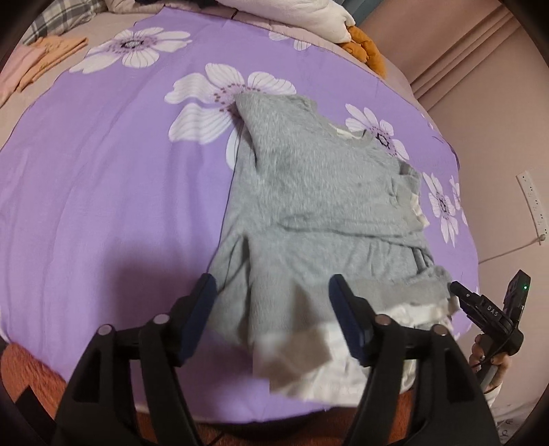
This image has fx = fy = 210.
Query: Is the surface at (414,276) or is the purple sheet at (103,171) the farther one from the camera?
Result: The surface at (414,276).
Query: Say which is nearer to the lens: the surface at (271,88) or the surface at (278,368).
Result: The surface at (278,368).
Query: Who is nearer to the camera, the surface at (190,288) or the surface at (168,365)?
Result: The surface at (168,365).
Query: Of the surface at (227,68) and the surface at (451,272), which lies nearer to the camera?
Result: The surface at (227,68).
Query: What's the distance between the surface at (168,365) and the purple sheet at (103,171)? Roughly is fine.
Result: 7 inches.
